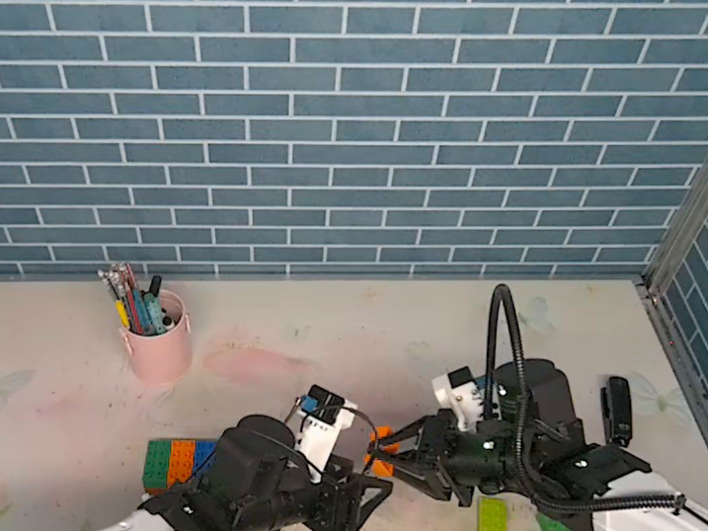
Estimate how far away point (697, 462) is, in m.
1.029
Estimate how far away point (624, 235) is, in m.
1.212
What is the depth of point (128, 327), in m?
1.025
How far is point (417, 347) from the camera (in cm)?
115.0
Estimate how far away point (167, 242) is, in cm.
121.3
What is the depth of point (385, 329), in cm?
117.5
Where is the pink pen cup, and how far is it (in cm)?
(156, 358), 105.5 cm
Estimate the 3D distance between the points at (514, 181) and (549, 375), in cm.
54.2
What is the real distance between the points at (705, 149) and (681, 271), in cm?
22.2
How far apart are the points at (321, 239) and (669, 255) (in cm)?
58.6
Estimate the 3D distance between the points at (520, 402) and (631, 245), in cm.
70.9
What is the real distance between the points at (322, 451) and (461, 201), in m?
0.579
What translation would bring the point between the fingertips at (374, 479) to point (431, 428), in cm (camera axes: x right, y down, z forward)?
5.3, -6.2, -4.9
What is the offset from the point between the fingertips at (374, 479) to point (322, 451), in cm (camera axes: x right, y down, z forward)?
-6.3, -4.2, -7.6
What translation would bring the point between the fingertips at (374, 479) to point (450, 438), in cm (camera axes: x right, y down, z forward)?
7.0, -5.4, -6.6
